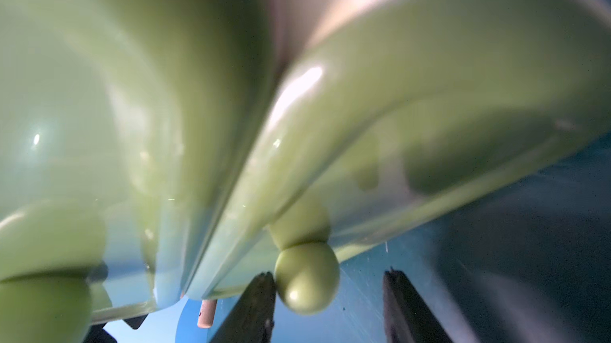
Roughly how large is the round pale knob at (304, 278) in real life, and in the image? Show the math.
True span: about 2.2 cm
Opposite edges: (276, 283), (339, 274)
Span in the image = sqrt((339 - 276)^2 + (283 - 274)^2) = 64 px
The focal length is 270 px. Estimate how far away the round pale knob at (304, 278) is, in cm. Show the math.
Distance from the camera = focal length * true span / span in the image = 270 * 2.2 / 64 = 9.3 cm
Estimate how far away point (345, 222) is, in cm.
8.9
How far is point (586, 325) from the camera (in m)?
0.061
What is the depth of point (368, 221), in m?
0.092
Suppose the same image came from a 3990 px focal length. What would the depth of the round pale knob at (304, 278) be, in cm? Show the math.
Distance from the camera = focal length * true span / span in the image = 3990 * 2.2 / 64 = 137.2 cm
